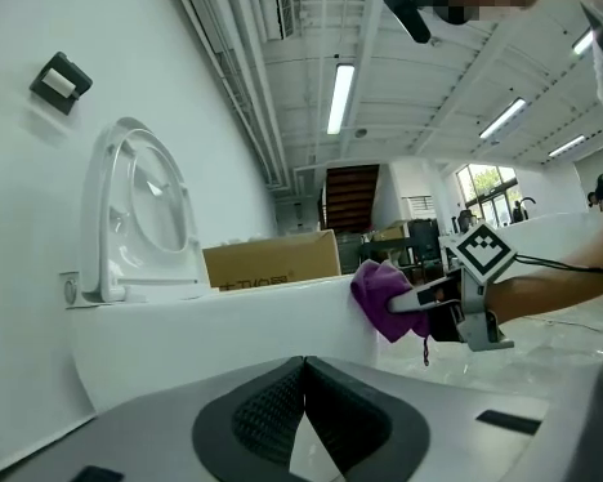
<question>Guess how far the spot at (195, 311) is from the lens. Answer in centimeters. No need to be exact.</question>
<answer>23 cm.</answer>
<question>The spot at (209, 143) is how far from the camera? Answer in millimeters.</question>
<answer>1523 mm from the camera.</answer>
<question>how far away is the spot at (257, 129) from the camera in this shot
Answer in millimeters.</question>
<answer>Looks like 2679 mm.</answer>
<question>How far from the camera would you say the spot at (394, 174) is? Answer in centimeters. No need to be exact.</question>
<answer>Its depth is about 407 cm.</answer>
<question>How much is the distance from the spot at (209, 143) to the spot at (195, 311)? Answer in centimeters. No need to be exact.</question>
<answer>Roughly 172 cm in a straight line.</answer>
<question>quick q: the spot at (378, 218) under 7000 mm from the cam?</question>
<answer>yes</answer>
